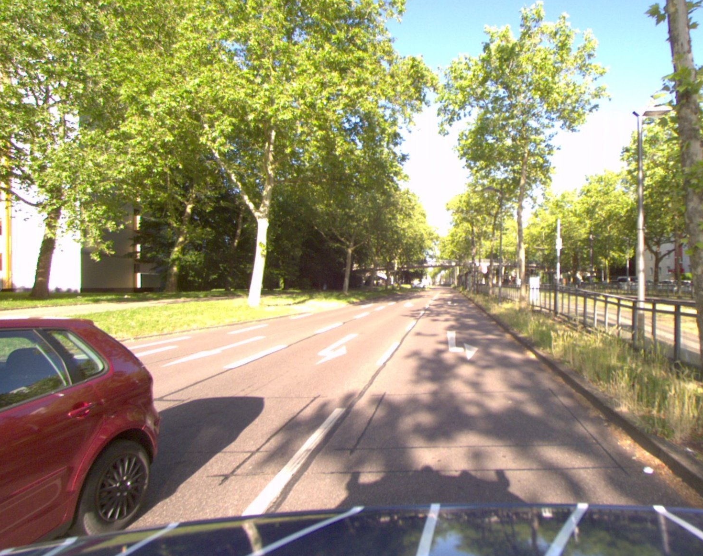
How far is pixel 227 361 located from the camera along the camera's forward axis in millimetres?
10708

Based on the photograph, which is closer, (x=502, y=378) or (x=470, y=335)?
(x=502, y=378)

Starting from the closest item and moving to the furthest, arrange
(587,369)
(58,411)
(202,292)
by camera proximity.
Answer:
(58,411) < (587,369) < (202,292)

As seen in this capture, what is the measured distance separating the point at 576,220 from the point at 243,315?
4060cm

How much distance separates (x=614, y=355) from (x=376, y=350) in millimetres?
5775

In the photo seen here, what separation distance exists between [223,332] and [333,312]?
9.14 meters

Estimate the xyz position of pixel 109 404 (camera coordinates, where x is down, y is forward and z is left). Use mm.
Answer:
(833, 3223, 1540)

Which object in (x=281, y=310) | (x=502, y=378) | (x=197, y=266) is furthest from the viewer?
(x=197, y=266)

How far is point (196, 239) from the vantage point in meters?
34.8

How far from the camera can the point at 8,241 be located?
131 ft

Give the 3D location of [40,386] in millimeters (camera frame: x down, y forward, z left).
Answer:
(613, 2815, 1686)

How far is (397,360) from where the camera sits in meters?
9.47

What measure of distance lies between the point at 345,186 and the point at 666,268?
216 feet

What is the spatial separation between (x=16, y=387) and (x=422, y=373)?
6.08 metres

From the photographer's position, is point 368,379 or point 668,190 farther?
point 668,190

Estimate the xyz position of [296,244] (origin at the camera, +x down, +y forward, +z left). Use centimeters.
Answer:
(-348, 4785, 528)

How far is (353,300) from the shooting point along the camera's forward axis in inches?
1377

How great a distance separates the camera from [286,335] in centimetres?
1537

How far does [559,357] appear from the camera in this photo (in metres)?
7.19

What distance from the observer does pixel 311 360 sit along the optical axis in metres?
10.2

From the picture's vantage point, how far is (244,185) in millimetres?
28755

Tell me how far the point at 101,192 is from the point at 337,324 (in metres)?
9.84

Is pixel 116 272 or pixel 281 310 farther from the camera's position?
pixel 116 272
